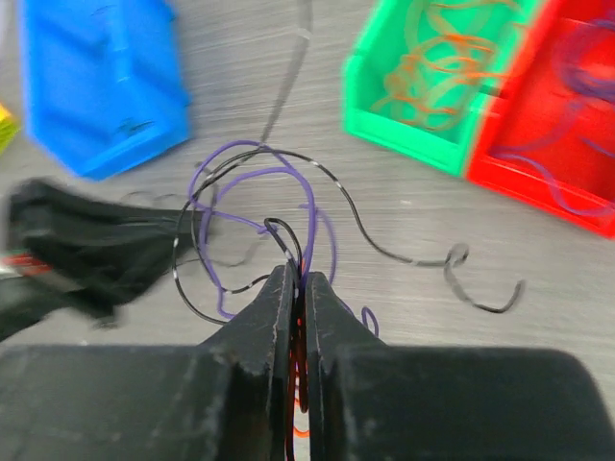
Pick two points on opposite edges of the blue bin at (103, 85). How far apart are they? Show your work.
Actual size ≈ 17.9 cm
Opposite edges: (23, 91), (181, 85)
Size in the image = √((181 - 23)² + (91 - 85)²) = 158 px
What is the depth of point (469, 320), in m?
0.358
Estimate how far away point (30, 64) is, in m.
0.481
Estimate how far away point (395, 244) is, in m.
0.394
